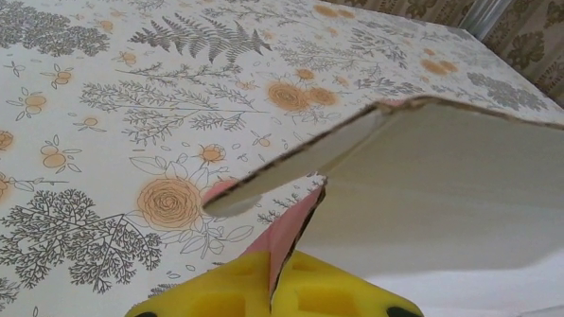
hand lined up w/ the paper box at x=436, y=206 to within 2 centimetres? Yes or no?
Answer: no
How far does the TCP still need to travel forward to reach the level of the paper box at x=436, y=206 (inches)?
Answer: About 0.3 inches.
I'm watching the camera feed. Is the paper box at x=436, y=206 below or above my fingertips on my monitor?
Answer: Above.
